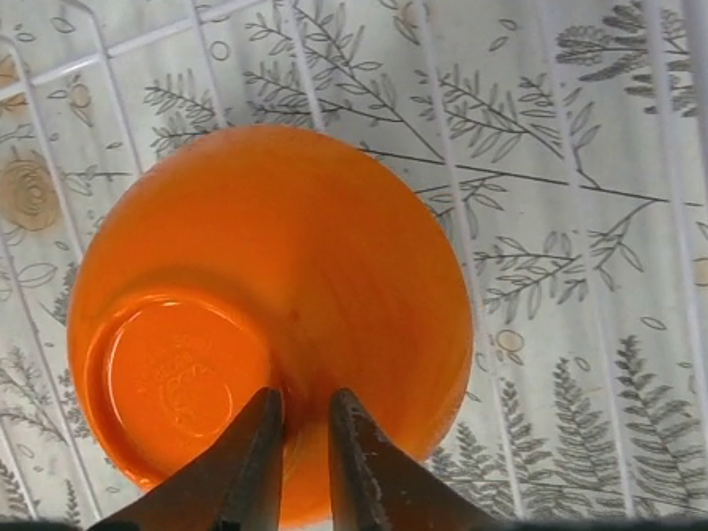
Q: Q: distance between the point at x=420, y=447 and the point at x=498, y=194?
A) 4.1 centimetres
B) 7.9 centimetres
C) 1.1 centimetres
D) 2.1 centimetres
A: B)
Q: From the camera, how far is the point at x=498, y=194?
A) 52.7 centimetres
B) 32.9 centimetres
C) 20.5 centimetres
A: C)
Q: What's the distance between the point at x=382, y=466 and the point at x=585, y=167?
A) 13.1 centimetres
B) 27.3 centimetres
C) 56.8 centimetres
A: A)
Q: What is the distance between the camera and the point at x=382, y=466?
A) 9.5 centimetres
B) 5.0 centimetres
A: A)
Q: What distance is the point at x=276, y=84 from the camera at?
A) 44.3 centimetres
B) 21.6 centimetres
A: B)
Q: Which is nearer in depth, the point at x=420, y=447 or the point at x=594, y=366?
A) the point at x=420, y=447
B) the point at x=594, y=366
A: A)
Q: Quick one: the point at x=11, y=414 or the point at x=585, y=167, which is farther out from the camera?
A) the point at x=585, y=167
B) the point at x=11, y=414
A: B)
